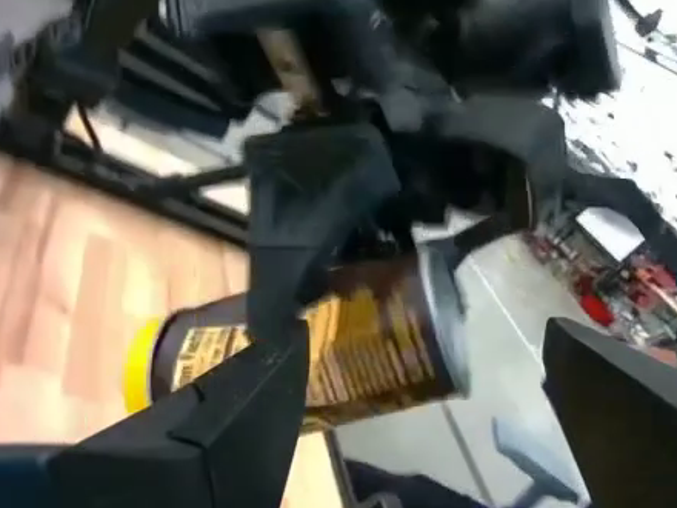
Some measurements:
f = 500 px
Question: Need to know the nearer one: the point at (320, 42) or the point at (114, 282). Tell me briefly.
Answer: Should be the point at (320, 42).

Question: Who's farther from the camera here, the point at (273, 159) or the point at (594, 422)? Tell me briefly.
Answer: The point at (273, 159) is more distant.

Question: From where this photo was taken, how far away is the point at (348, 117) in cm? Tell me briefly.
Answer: Around 17.4 cm.

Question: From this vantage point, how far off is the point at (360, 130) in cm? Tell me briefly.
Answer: Estimated at 17.1 cm.

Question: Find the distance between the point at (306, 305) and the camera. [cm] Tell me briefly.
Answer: Estimated at 16.2 cm.

